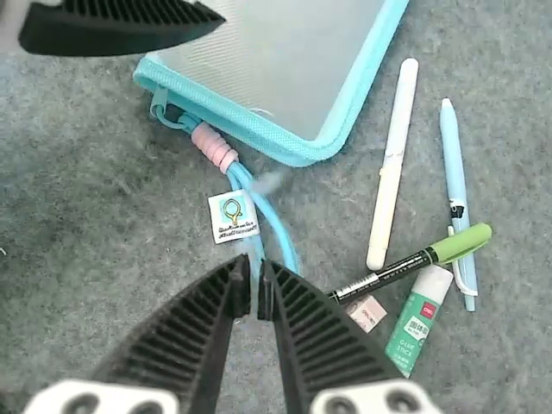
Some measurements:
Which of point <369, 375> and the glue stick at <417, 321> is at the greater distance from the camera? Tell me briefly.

It would be the glue stick at <417, 321>.

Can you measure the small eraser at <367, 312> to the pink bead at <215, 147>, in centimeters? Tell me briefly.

13.9 cm

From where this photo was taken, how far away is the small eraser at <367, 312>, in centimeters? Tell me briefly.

Close to 24.3 cm.

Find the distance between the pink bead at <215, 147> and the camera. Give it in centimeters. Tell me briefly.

I'd say 23.8 cm.

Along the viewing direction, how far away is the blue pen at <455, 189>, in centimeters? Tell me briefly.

About 26.8 cm.

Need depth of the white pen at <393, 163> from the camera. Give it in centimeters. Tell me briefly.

Its depth is about 25.7 cm.

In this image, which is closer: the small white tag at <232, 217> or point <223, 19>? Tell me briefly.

point <223, 19>

